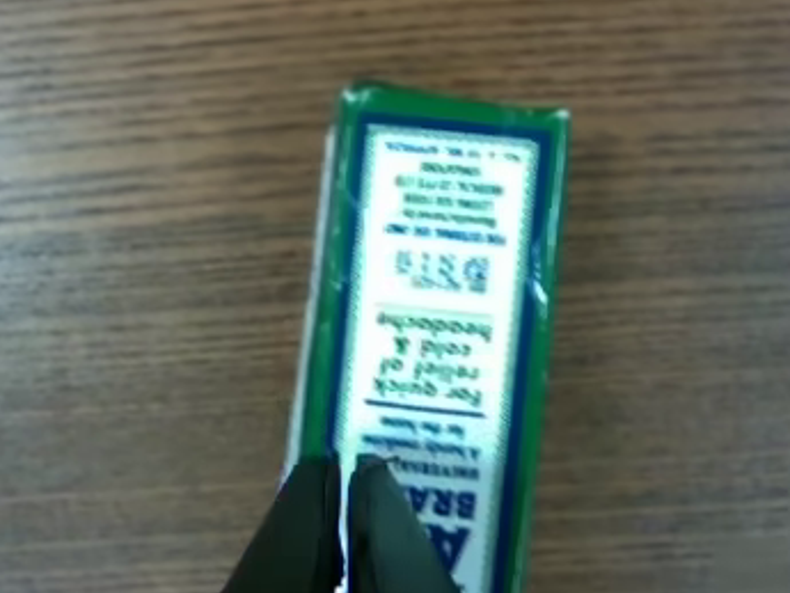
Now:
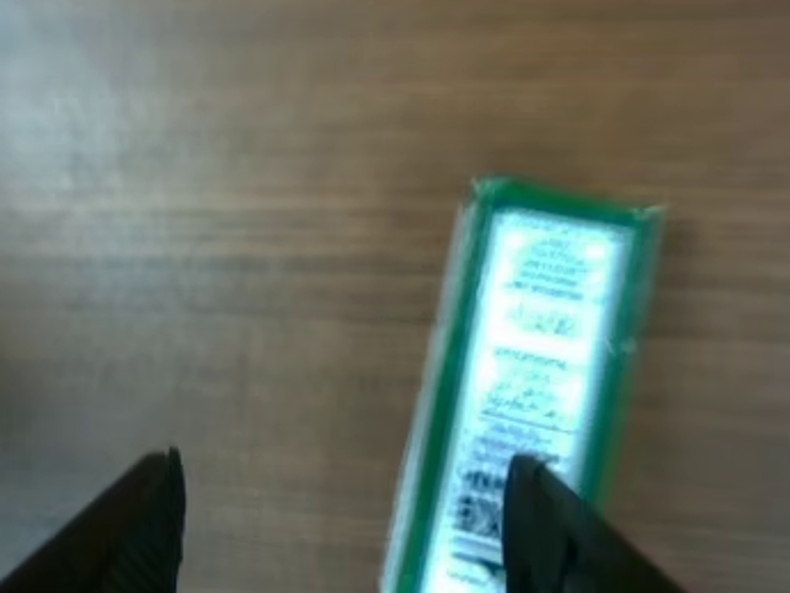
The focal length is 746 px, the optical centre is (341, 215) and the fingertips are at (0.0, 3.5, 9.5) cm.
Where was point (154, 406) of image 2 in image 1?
out of view
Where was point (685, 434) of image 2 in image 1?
[624, 395]
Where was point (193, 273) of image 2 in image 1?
out of view
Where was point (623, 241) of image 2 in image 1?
[533, 157]
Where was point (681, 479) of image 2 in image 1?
[622, 450]
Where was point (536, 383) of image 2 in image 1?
[438, 355]
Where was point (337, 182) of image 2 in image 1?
[164, 126]
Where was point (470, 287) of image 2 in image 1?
[346, 238]
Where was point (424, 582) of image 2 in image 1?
out of view
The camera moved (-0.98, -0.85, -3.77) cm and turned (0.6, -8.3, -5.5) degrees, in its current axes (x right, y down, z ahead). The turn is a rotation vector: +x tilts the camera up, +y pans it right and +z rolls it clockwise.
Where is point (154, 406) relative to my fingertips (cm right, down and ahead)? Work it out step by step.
Same point in image 1: out of view, so can't triangulate
Depth by eye ~ 18.0 cm
Right of the camera = (x - centre x) * depth / focal length = (154 - 341) * 18.0 / 746 = -4.5 cm
Down from the camera = (y - centre y) * depth / focal length = (406 - 215) * 18.0 / 746 = 4.6 cm
Offset = (right, down, depth) - fingertips = (-4.5, 4.6, 18.0) - (0.0, 3.5, 9.5) = (-4.5, 1.1, 8.5) cm
Would the fingertips close on that exact spot? no
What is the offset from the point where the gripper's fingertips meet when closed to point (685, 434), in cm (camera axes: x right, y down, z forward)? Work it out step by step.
Same point in image 1: (624, 395)
Lens distortion: small
With the camera's turn undone = (624, 395) rotated by (-0.6, 8.3, 5.5) degrees = (736, 449)
Disparity in x = 736 - 685 = 51 px
Pixels from centre = 736 - 341 = 395 px
Depth = (focal length * move right - pixels from centre * move ahead) / disparity = (746 * (-0.98) - 395 * (-3.77)) / 51 = (-731.08 - (-1489.15)) / 51 = 758.07 / 51 = 14.9 cm
Right of the camera = (x - centre x) * depth / focal length = (685 - 341) * 14.9 / 746 = 6.9 cm
Down from the camera = (y - centre y) * depth / focal length = (434 - 215) * 14.9 / 746 = 4.4 cm
Offset = (right, down, depth) - fingertips = (6.9, 4.4, 14.9) - (0.0, 3.5, 9.5) = (6.9, 0.9, 5.4) cm
Would the fingertips close on that exact spot? no
